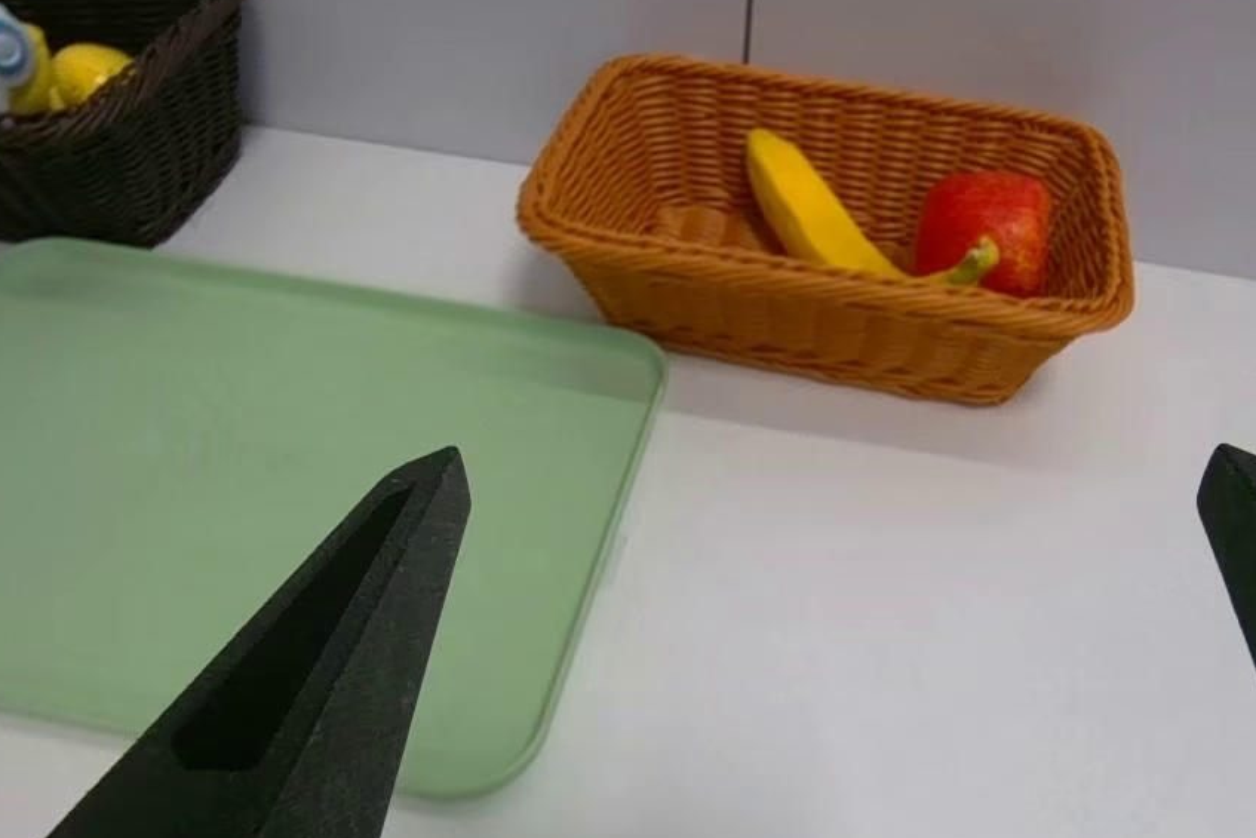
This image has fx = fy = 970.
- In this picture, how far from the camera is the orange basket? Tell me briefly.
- About 22.4in from the camera.
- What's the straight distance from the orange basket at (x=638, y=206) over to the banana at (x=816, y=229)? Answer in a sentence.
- It's about 4.6in.
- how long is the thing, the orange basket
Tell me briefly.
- Roughly 11.4in.
